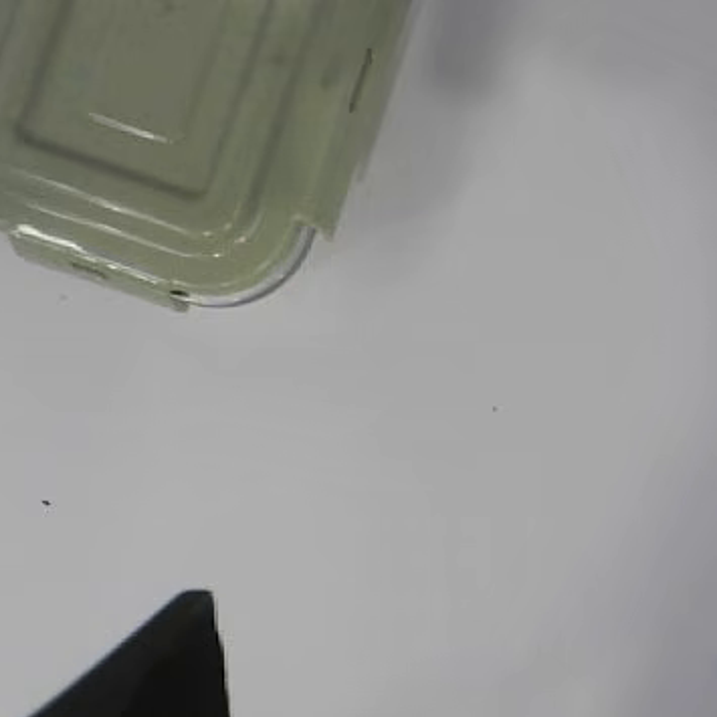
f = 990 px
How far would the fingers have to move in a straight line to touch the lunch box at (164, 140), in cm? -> Close to 19 cm.
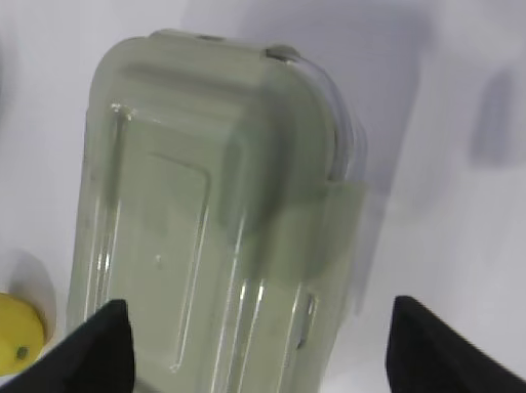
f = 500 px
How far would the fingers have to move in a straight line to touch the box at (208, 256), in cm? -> Close to 4 cm.
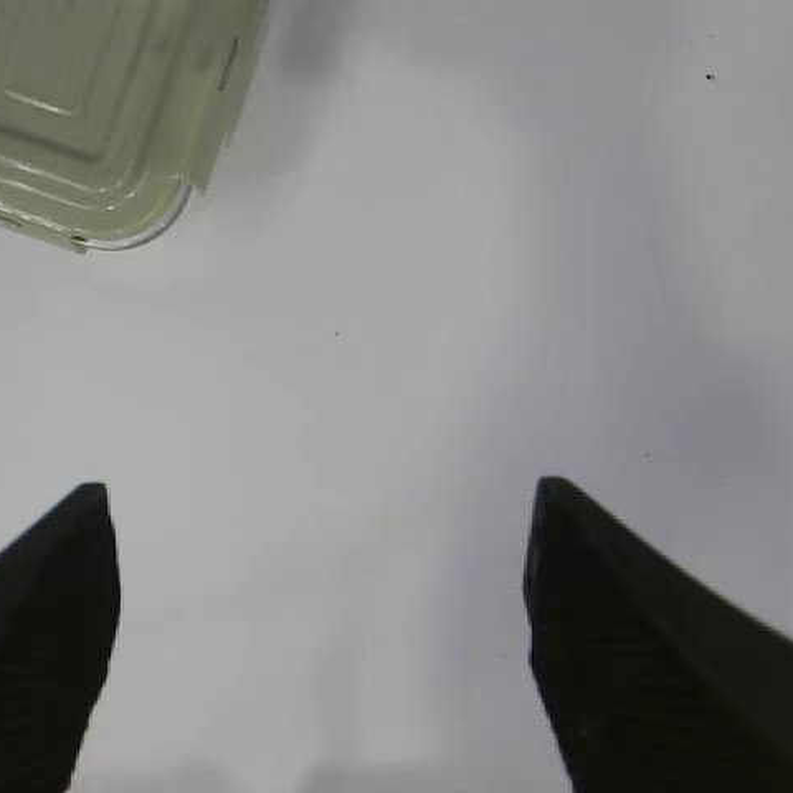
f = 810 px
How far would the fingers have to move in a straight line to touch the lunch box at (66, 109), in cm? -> Close to 19 cm.
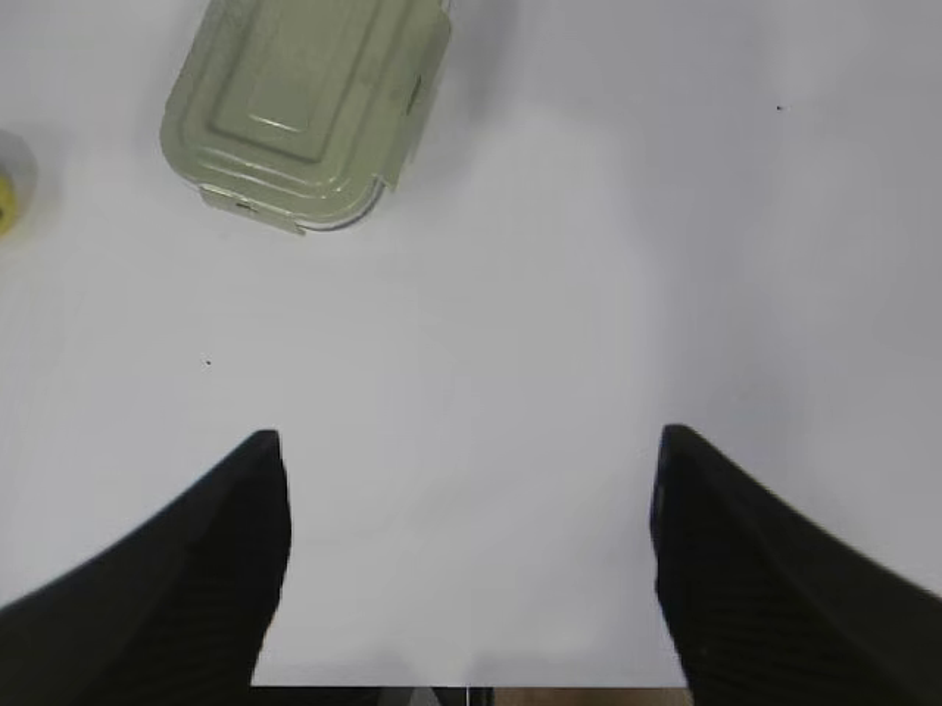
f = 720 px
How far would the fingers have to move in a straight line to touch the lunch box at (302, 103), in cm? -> Close to 24 cm.
